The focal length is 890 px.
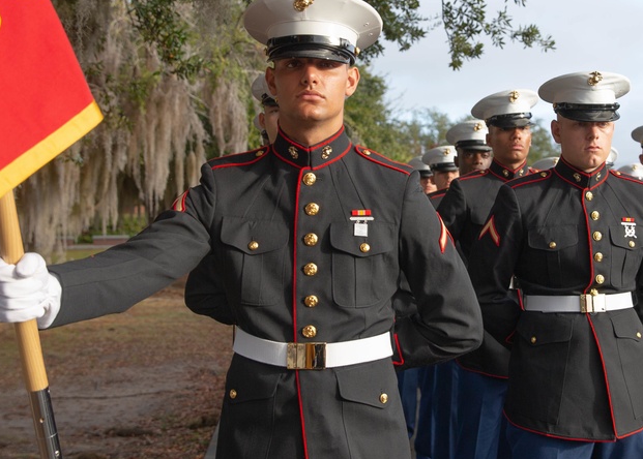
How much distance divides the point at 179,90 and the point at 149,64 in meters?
0.65

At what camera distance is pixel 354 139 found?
15.1m

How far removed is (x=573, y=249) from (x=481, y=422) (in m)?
1.18

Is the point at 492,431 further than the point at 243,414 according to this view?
Yes

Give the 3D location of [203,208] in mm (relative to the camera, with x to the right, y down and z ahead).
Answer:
(-326, -59, 2486)

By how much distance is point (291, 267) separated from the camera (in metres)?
2.43

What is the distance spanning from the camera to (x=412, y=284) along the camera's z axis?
251 centimetres

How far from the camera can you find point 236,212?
8.17ft

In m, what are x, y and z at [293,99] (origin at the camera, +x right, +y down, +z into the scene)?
(-0.08, -0.36, 2.45)

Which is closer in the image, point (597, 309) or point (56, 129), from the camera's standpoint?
point (56, 129)

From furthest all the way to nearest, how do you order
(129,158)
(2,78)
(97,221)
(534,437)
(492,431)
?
(97,221), (129,158), (492,431), (534,437), (2,78)

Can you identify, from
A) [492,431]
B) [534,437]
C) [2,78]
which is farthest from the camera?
[492,431]

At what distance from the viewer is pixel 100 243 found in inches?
1305

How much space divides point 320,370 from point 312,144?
0.64 m

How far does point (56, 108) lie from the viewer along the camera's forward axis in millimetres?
2277

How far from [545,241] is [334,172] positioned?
4.29ft

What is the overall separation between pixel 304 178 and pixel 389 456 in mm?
807

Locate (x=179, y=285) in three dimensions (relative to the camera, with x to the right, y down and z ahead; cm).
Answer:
(-302, 120, 1922)

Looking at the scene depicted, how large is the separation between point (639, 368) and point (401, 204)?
1.51 meters

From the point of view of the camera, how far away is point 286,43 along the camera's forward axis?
2.47m

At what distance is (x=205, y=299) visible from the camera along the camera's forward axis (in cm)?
266

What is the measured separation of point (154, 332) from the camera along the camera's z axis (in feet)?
42.6

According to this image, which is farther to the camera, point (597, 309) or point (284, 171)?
point (597, 309)
